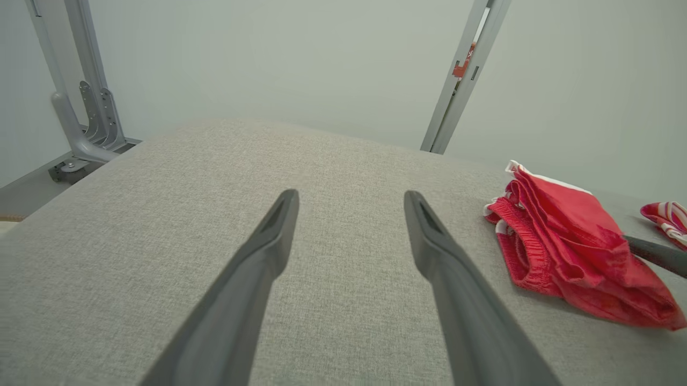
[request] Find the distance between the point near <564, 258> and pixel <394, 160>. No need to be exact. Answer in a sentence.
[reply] In the real scene, the point near <564, 258> and pixel <394, 160> are separated by 25 centimetres, point to point.
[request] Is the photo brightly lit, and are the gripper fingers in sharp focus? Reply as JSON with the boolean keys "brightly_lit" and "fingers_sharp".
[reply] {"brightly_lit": true, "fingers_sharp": false}
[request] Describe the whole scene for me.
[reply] Two dark grey gripper fingers reach out over a mostly empty, light grey textured surface. Some folded red fabric lies on the right, with a dark object against it and a striped red and white item at the edge of the view. Pale panels and metal posts stand behind the surface.
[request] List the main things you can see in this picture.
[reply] I can see two gripper fingers, a fabric-like grey surface, folded red cloth, part of a red and white striped item, a dark bar-like object by the cloth, metal posts and pale walls or panels.
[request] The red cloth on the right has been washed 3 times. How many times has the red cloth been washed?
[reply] The red cloth has been washed 3 times.
